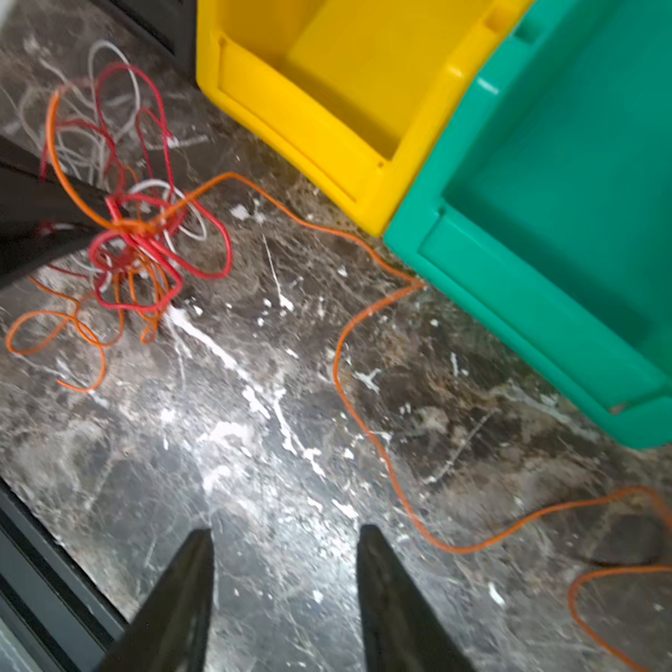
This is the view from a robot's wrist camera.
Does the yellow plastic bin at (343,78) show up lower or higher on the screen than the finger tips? higher
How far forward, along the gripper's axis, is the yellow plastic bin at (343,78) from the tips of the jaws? ~17.4 centimetres
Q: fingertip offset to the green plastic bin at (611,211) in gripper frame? 14.4 centimetres right, 5.9 centimetres up, 11.0 centimetres forward
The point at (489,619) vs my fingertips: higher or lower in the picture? lower
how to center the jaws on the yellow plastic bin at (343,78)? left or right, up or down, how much 3.0 centimetres right, 11.2 centimetres up
